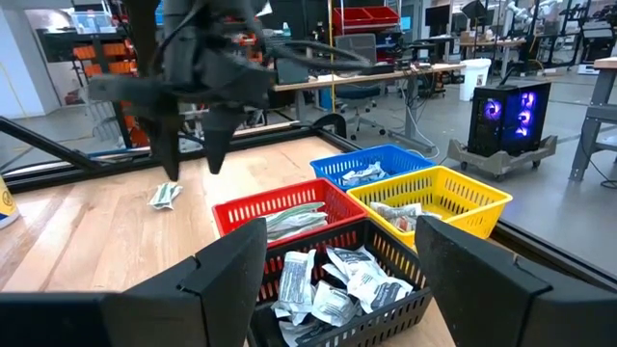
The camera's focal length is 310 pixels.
[request] To slide the computer case at (508, 111) away from the centre of the photo, which side of it should you push on, right or left?
Options: right | left
[reply] left
[request] If this photo were cut into a left photo and a right photo, which one, left or right, would the yellow tray at (468, 202) mostly fit into?
Options: left | right
[reply] right
[request] If the robot turned its wrist camera as little as possible so that the computer case at (508, 111) just slipped out of view, would it turn left or right?
Options: left | right
[reply] left
